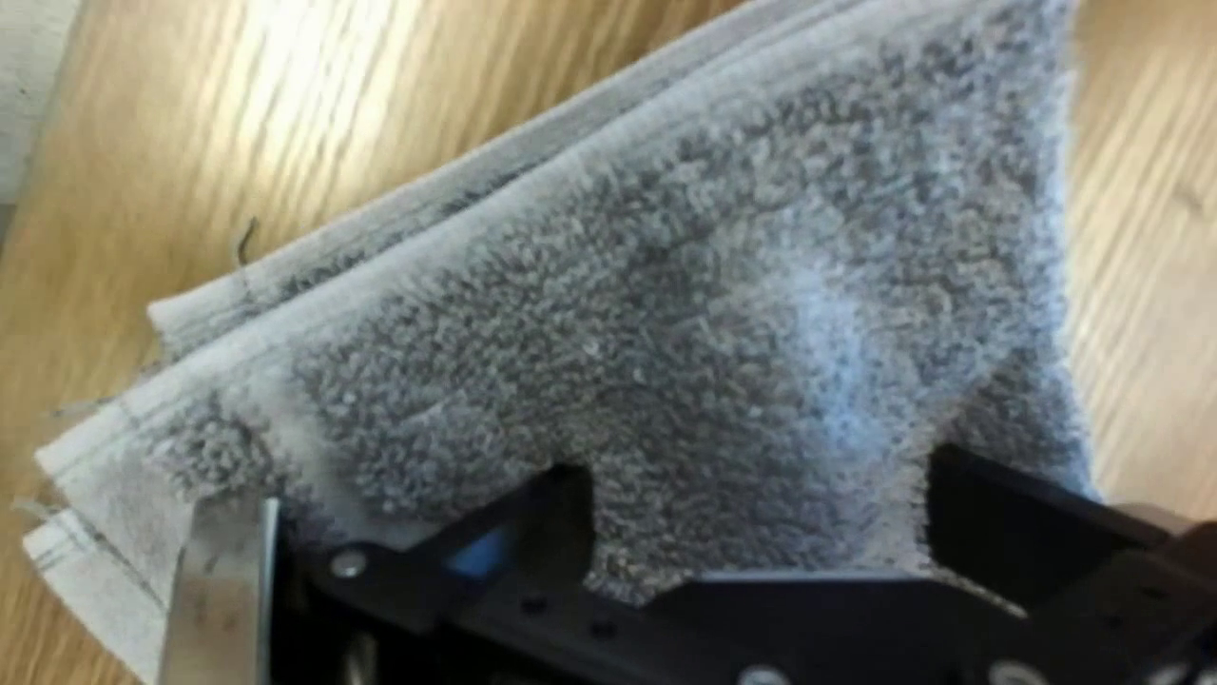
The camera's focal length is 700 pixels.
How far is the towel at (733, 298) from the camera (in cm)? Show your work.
True size ≈ 16.6 cm
Edges: (153, 325), (1065, 284)
Apparent size = √((1065 − 153)² + (325 − 284)²) = 913 px
Depth = focal length × true size / apparent size = 700 × 16.6 / 913 = 12.7 cm
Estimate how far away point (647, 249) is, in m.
0.123
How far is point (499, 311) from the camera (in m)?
0.123
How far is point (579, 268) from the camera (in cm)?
12.3
